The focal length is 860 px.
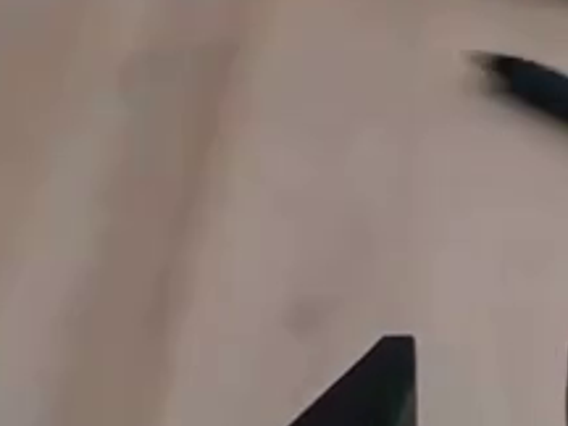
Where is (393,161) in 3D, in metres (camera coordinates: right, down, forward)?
(0.028, -0.013, 0.214)

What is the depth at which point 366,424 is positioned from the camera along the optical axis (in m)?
0.077

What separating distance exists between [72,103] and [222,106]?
0.042 meters

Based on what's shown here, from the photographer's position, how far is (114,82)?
9.67 inches

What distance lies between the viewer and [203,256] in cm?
21.1

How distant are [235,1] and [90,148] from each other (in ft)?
0.198

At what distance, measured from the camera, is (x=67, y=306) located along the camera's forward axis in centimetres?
21.1

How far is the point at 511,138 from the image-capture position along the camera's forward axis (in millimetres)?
210

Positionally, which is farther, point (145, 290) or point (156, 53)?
point (156, 53)

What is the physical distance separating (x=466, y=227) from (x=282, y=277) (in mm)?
45

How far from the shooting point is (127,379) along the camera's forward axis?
198 mm

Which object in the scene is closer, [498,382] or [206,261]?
[498,382]

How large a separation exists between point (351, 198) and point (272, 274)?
0.027 metres

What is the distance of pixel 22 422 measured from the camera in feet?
0.649

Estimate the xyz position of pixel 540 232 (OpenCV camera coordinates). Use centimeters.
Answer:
(6.1, 0.5, 19.5)

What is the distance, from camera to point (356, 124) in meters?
0.222

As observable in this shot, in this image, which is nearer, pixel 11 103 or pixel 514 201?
pixel 514 201

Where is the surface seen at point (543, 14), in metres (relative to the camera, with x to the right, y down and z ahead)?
(0.072, -0.055, 0.230)

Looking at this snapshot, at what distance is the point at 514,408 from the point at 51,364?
0.105 m

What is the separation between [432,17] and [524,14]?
2.6cm

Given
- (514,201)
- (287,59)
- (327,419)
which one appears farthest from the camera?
(287,59)

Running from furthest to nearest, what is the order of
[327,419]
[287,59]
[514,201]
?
[287,59] > [514,201] > [327,419]

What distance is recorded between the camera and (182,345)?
200 mm
